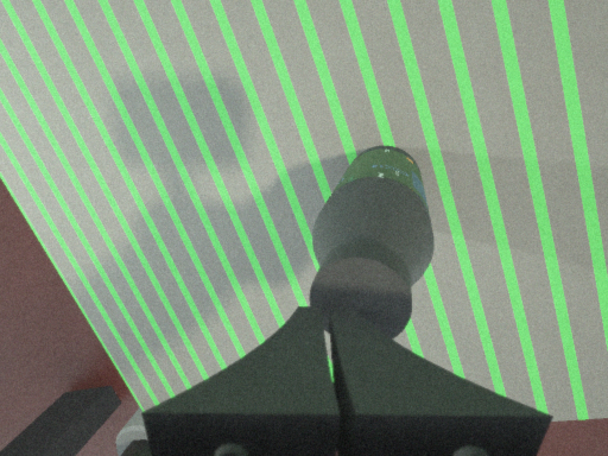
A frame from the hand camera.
[request] From the fingertips, how would one move along the gripper's axes to arrive at the point at (586, 323), in cm?
[reply] right 17.8, down 8.7, forward 10.3
[request] in my own camera frame should I move up or down so I'm pointing straight at the bottle
[reply] up
[request] How much more forward travel do the fingers need to be level with the bottle, in cm? Leave out the unit.
[reply] 2.6
[request] Along the gripper's forward direction, how far do the fingertips have left to the point at (597, 55), in cm? Leave out the unit.
[reply] 11.9
[request] Is the bottle left or right of the gripper, and by how much, in cm?
[reply] right 1.7
[request] Is the point at (67, 277) inside 60 cm of the manipulator's finger tips? Reply YES or NO.
[reply] YES
